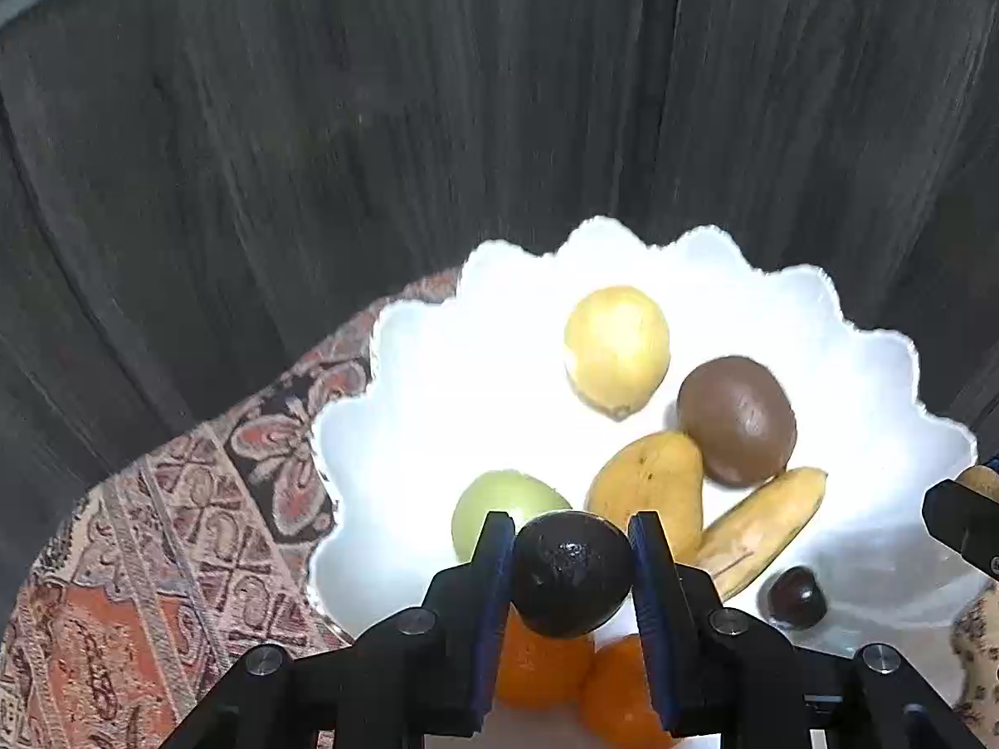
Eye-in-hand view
true width of the pale yellow fruit seen at (x=616, y=337) - 5.4 centimeters
viewer distance to the white scalloped bowl seen at (x=468, y=392) - 23.8 centimeters
